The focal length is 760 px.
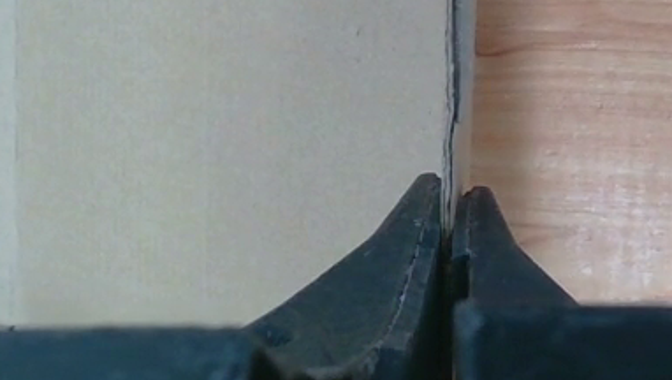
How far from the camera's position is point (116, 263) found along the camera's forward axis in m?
0.280

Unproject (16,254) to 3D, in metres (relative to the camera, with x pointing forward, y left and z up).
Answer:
(0.295, 0.109, -0.021)

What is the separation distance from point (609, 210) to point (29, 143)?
0.664 ft

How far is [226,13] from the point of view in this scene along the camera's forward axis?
0.250m

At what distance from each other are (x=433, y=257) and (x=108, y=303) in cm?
20.3

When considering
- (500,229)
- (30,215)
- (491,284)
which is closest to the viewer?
(491,284)

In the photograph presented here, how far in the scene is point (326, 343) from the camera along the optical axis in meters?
0.075

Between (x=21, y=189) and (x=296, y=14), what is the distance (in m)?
0.120

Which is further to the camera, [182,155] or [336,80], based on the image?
[182,155]

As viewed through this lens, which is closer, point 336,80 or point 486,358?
point 486,358

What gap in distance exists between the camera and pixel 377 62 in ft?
0.770

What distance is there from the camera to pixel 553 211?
0.831ft

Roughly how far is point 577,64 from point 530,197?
0.049 metres

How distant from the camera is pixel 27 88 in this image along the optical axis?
0.282 metres

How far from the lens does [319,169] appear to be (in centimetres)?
24.7

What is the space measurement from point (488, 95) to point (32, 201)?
0.163 metres

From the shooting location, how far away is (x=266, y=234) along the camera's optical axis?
25.8 cm

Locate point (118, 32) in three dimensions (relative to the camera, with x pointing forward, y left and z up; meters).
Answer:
(0.266, 0.071, 0.053)

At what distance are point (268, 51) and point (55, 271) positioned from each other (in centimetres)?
11.2

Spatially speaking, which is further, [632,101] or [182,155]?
[182,155]

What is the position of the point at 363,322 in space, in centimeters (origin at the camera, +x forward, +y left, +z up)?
(8.1, -0.3, -1.4)

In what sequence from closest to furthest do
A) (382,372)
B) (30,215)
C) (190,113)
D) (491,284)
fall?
(382,372) → (491,284) → (190,113) → (30,215)

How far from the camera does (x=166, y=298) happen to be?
27.5cm
